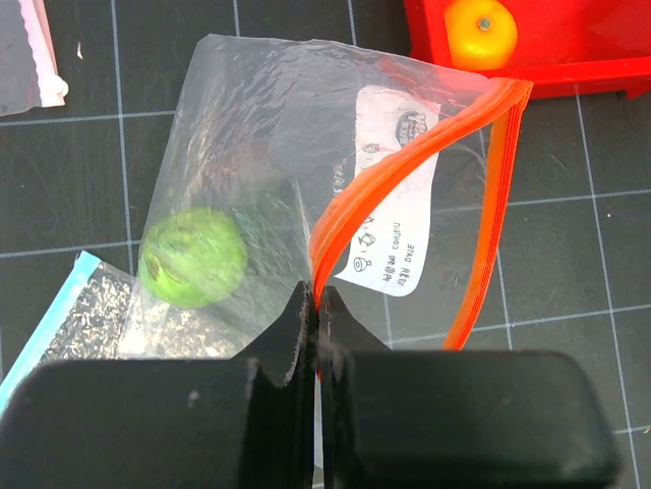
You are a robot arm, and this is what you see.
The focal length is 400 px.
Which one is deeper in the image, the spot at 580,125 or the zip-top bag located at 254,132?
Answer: the spot at 580,125
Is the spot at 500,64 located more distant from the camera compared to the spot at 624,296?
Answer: no
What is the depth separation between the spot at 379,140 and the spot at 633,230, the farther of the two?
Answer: 116 mm
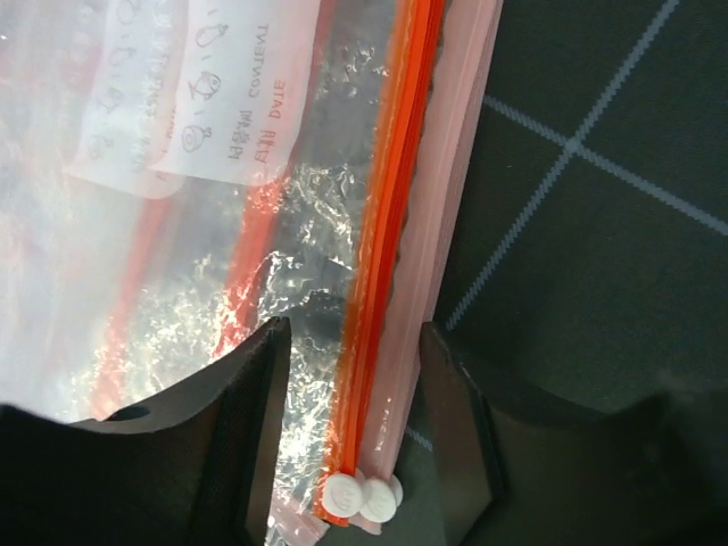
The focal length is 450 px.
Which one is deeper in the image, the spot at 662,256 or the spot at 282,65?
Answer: the spot at 282,65
